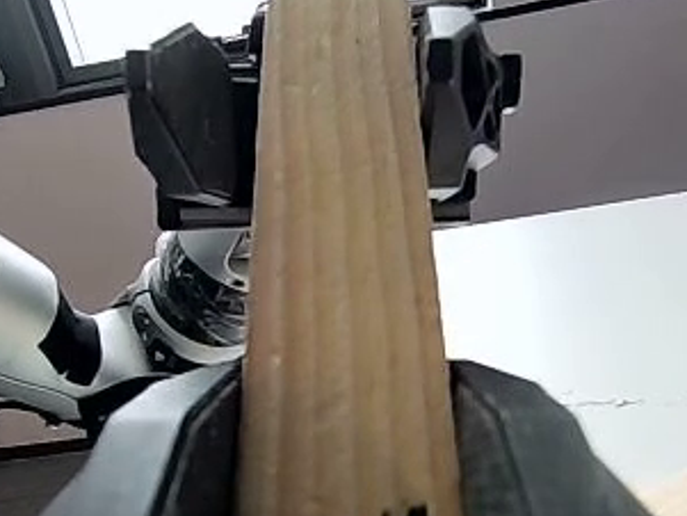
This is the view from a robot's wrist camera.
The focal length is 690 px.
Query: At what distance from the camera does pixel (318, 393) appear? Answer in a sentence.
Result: From the lens, pixel (318, 393) is about 0.090 metres away.
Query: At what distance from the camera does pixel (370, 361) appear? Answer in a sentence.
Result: From the lens, pixel (370, 361) is about 0.093 metres away.
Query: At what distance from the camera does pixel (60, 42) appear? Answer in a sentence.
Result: From the lens, pixel (60, 42) is about 1.500 metres away.
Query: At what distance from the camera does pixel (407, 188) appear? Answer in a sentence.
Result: From the lens, pixel (407, 188) is about 0.113 metres away.
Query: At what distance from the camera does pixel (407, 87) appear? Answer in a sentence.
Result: From the lens, pixel (407, 87) is about 0.127 metres away.
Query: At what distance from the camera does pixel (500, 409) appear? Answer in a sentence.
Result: From the lens, pixel (500, 409) is about 0.077 metres away.
